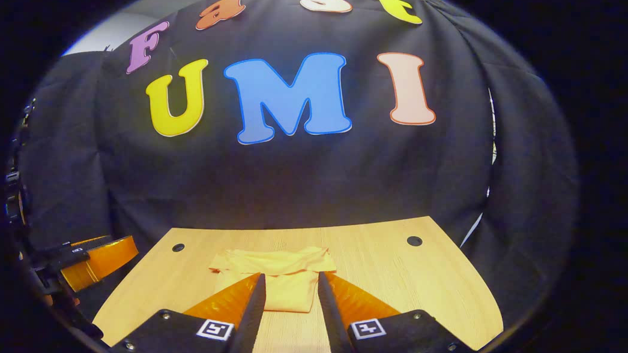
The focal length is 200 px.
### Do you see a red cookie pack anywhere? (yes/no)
no

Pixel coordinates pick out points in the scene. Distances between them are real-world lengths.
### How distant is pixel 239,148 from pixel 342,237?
Estimated: 18.5 inches.

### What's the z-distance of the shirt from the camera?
Somewhere near 16.0 inches.

